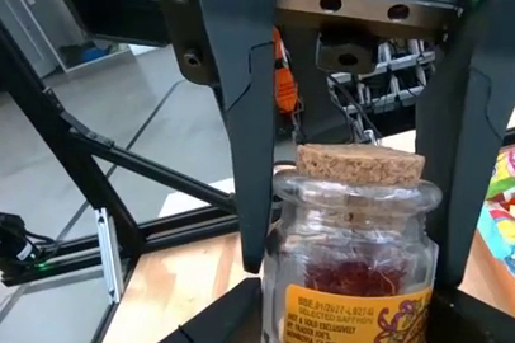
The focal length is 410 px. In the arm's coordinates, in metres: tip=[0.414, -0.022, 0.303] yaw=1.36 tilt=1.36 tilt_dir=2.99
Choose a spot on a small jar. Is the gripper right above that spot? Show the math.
Small jar: pixel (352, 252)
Spot straight below the gripper: (340, 295)
Gap right in the picture ≈ 0.006 m
Gap up in the picture ≈ -0.011 m (measured parallel to the ground, though from here the point appears above the landing spot)
Picture right, in the arm's axes = (cos(yaw), sin(yaw)) = (cos(1.36), sin(1.36)) = (0.209, 0.978)
Picture up, in the arm's axes = (-sin(yaw), cos(yaw)) = (-0.978, 0.209)
Move = gap right × picture right + gap up × picture up = 0.006 × (0.209, 0.978) + (-0.011) × (-0.978, 0.209) = (0.012, 0.004) m
New position = tip + move = (0.414, -0.022) + (0.012, 0.004) = (0.426, -0.018) m
Distance to move = √(0.012² + 0.004²) = 0.013 m
Lined up (within 0.02 m)? 0.013 < 0.02, so yes
